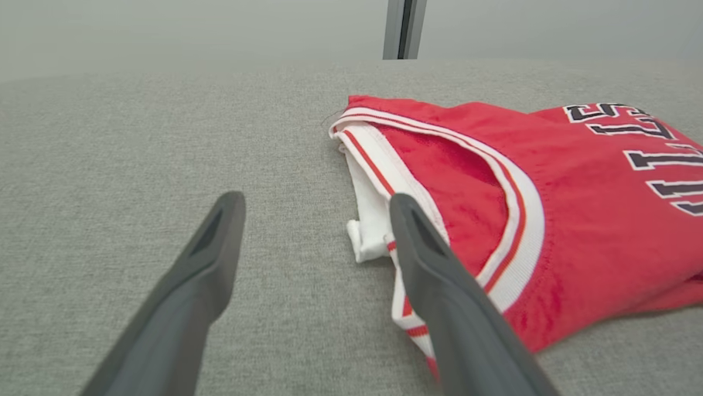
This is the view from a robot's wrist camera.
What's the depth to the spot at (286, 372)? 152 mm
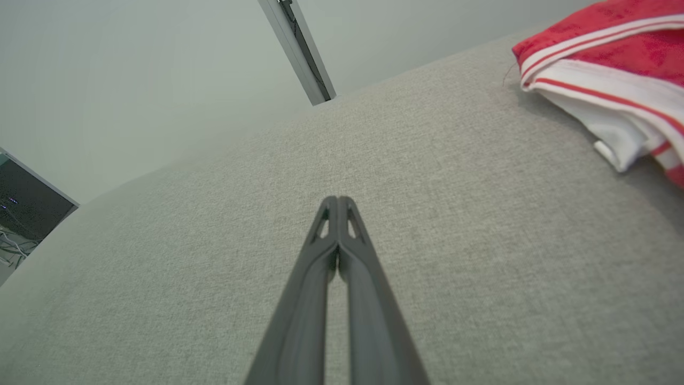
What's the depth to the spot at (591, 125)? 158 mm
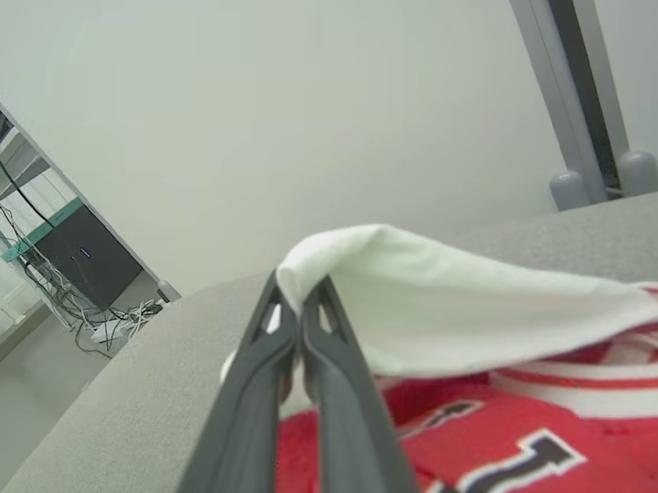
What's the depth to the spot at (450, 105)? 568 mm
